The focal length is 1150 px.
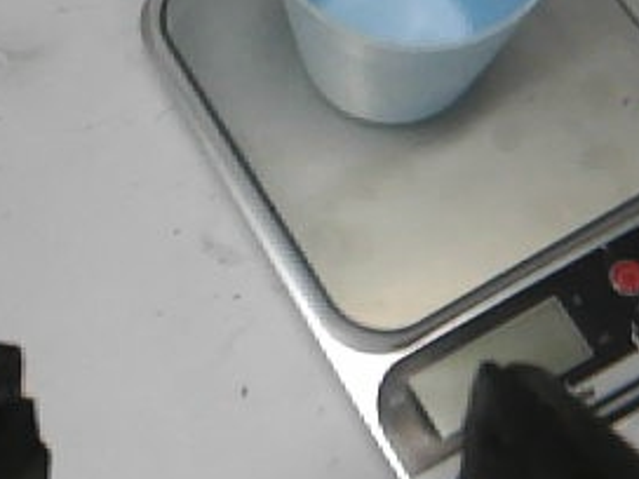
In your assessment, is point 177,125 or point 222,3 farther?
point 177,125

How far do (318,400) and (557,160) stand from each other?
107 millimetres

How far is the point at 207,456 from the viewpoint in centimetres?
36.7

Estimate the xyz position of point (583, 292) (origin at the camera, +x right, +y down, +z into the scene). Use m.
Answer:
(0.082, 0.016, 0.362)

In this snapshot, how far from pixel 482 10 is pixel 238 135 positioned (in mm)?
85

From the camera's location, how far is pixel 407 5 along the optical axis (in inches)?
14.51

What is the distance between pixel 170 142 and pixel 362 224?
8.4cm

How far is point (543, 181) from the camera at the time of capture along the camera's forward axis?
0.356 m

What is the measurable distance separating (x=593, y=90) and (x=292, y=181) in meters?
0.099

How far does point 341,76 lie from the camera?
0.319 meters

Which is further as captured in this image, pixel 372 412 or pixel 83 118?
pixel 83 118

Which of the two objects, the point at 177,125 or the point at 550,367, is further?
the point at 177,125

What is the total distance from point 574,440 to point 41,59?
0.337 metres

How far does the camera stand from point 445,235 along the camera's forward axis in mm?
351

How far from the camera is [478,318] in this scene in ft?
1.176

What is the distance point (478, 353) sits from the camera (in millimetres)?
356

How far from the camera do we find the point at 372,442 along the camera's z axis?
14.54 inches

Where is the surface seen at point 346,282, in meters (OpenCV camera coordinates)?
(0.008, 0.013, 0.347)

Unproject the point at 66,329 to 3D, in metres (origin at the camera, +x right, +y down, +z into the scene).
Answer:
(-0.083, 0.030, 0.377)

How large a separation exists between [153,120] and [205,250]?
1.99 inches

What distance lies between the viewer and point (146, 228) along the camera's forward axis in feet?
1.272
